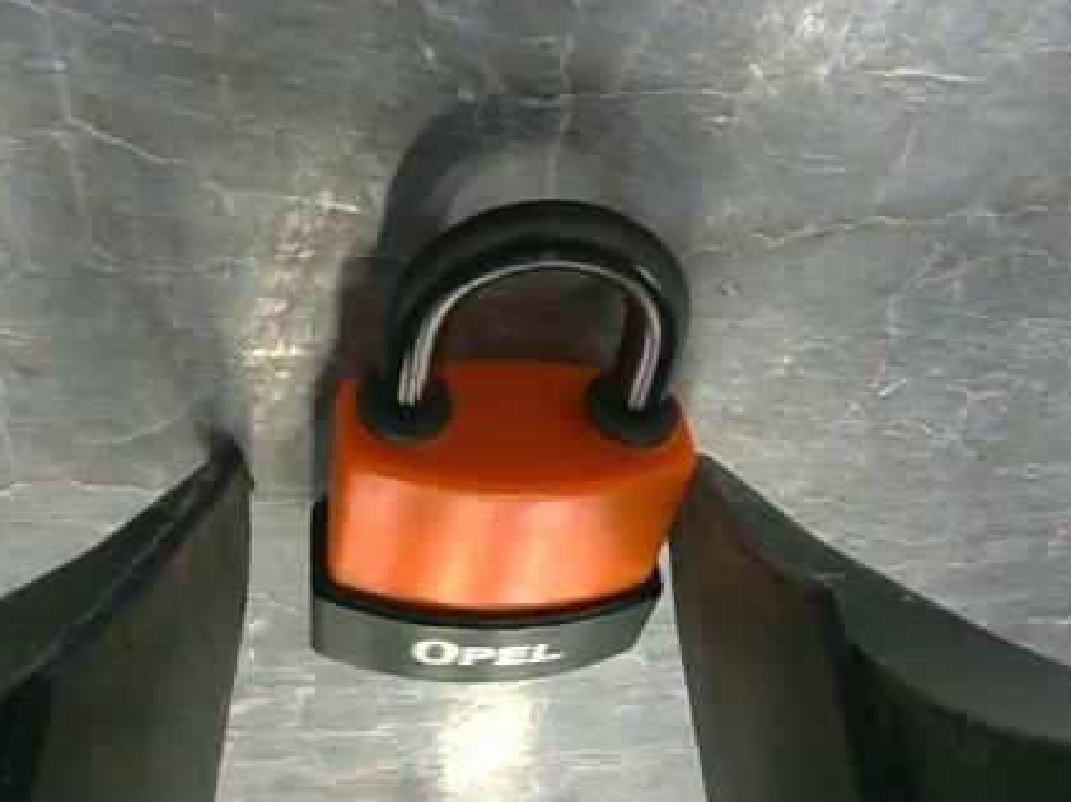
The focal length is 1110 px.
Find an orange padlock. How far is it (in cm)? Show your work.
Pixel: (515, 464)
Edge pixels: (337, 412), (690, 474)
Size in the image = √((690 − 337)² + (474 − 412)²) = 358 px
Real size ≈ 4.1 cm
Depth = focal length × real size / size in the image = 1110 × 4.1 / 358 = 12.7 cm
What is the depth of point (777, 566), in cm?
10.1
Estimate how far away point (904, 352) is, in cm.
14.3
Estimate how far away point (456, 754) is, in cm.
24.7
